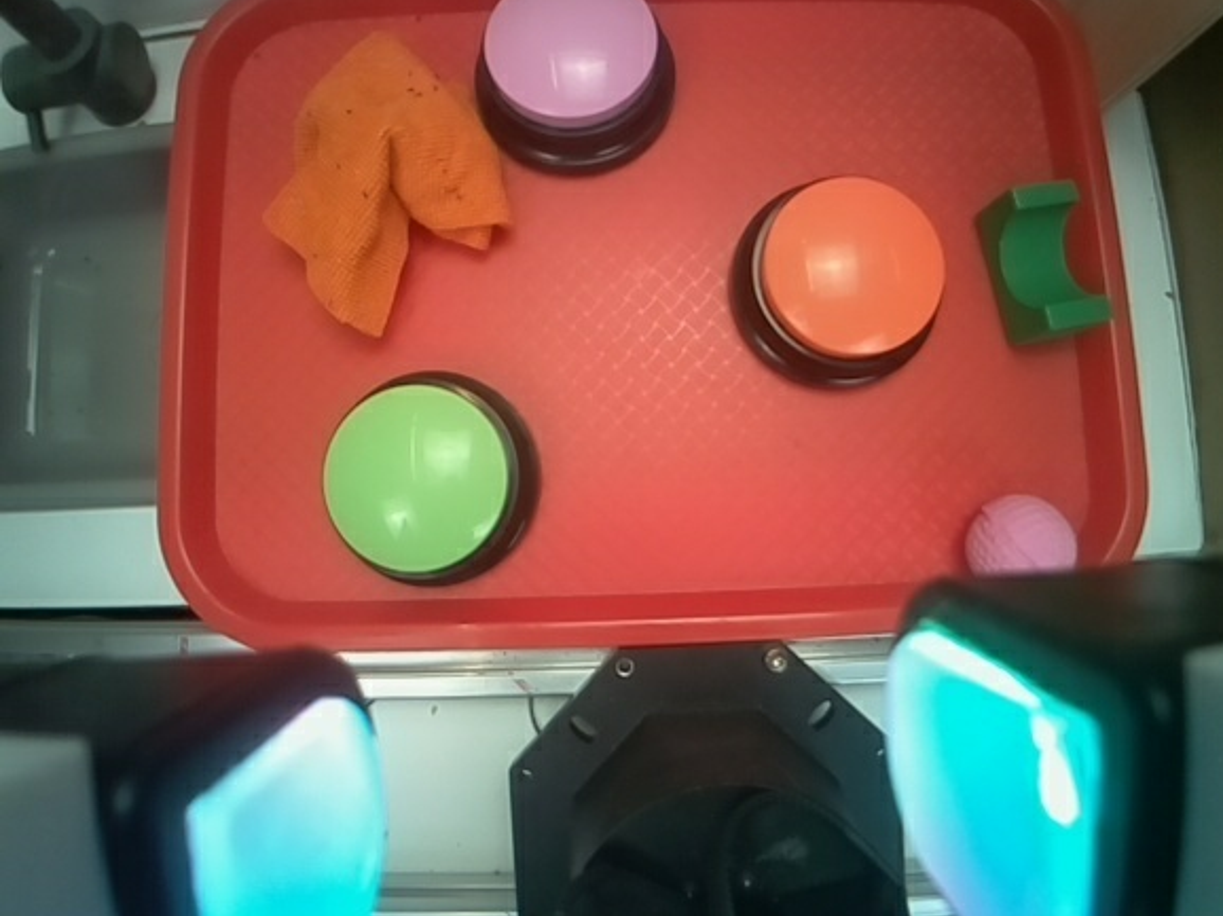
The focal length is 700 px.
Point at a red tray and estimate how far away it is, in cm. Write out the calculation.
Position in the image: (635, 343)
Edge pixels: (163, 316), (1123, 276)
Span in the image = √((1123 - 163)² + (316 - 276)²) = 961 px
True span ≈ 40.8 cm
Distance from the camera = focal length · true span / span in the image = 700 · 40.8 / 961 = 29.7 cm
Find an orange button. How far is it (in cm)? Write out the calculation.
Position in the image: (849, 269)
Edge pixels: (785, 202), (919, 336)
Span in the image = √((919 - 785)² + (336 - 202)²) = 190 px
True span ≈ 7.4 cm
Distance from the camera = focal length · true span / span in the image = 700 · 7.4 / 190 = 27.3 cm
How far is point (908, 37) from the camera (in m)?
0.319
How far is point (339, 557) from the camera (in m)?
0.289
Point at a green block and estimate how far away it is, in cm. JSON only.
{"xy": [1035, 259], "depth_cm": 29.4}
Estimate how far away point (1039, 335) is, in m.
0.282
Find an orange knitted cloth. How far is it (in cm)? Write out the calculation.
Position in the image: (384, 174)
Edge pixels: (294, 250), (467, 108)
Span in the image = √((467 - 294)² + (250 - 108)²) = 224 px
True span ≈ 9.3 cm
Distance from the camera = focal length · true span / span in the image = 700 · 9.3 / 224 = 29.1 cm
